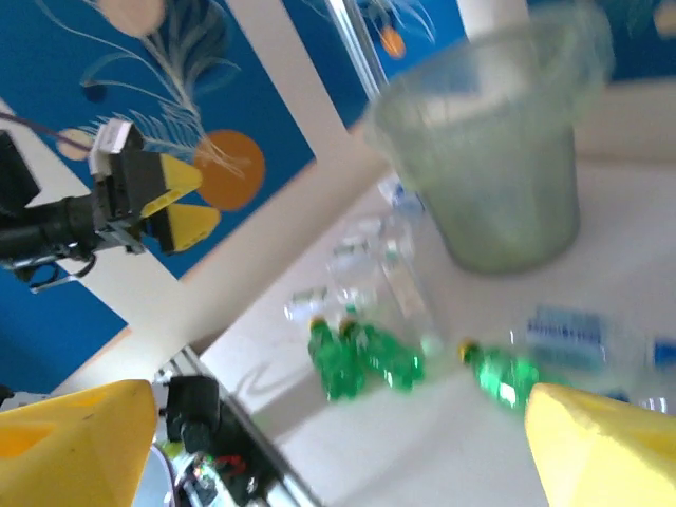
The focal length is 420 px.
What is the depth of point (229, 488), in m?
0.580
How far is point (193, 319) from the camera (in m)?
0.887
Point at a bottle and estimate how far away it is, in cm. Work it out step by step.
Location: (332, 354)
Edge pixels: (315, 365), (355, 349)
Apparent size = √((355 − 315)² + (365 − 349)²) = 43 px
Actual size ≈ 6.6 cm
Depth = focal length × actual size / apparent size = 420 × 6.6 / 43 = 64.5 cm
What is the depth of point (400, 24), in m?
0.853
